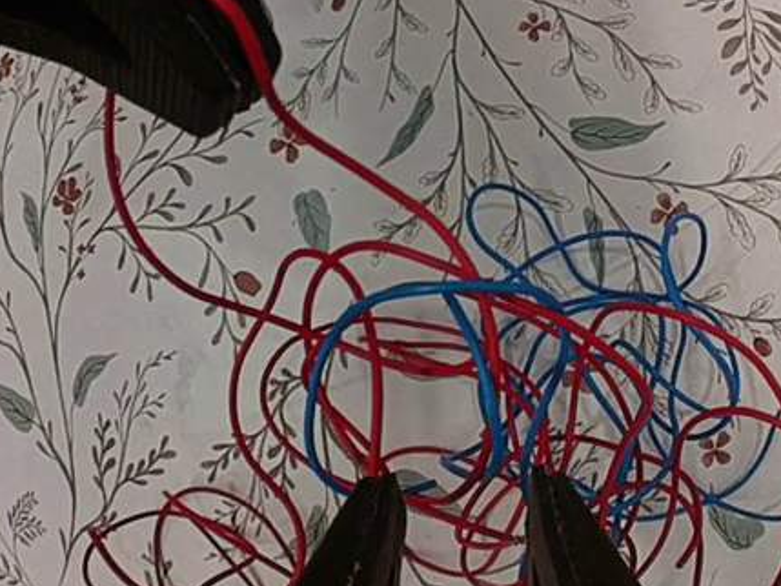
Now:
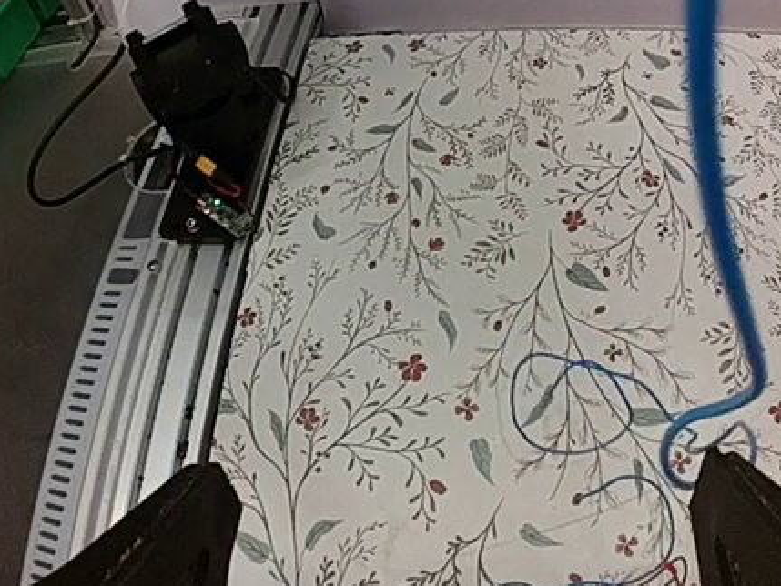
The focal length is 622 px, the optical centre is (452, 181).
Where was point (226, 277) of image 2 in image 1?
out of view
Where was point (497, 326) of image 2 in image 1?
[338, 3]
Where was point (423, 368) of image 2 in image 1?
hidden
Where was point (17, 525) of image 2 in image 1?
out of view
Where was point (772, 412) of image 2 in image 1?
out of view
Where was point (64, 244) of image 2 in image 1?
out of view
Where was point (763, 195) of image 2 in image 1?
out of view
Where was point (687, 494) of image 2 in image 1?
[684, 271]
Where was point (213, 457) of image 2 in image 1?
out of view
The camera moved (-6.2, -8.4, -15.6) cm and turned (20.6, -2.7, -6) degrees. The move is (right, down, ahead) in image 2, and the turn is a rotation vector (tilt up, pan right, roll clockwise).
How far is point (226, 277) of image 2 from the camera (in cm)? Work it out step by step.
In image 1: out of view, so can't triangulate
Depth by eye ≈ 45.1 cm
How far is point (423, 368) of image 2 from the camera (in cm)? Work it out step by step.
In image 1: hidden, so can't triangulate
Depth by eye ≈ 39.6 cm
